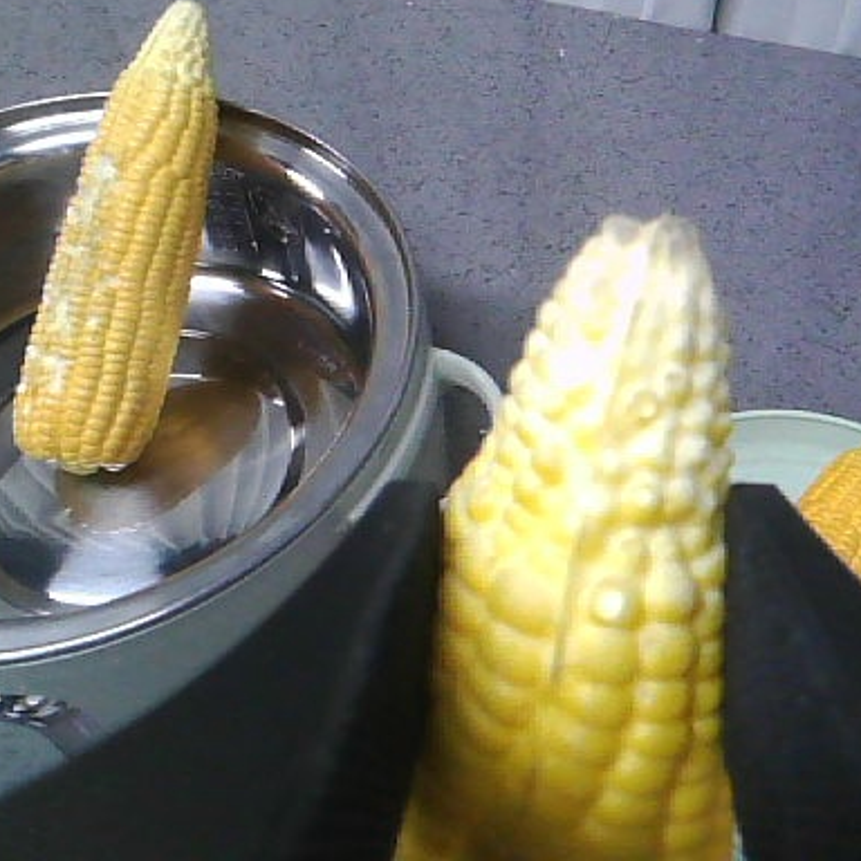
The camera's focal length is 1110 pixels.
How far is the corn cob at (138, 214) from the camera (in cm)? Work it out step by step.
Physical size ≈ 18.5 cm
Edge pixels: (69, 468), (196, 3)
Apparent size = sqrt((196 - 69)^2 + (468 - 3)^2) = 482 px
Depth = focal length * physical size / apparent size = 1110 * 18.5 / 482 = 42.6 cm
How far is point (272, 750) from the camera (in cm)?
6.9
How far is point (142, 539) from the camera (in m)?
0.45
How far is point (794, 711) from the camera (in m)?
0.09
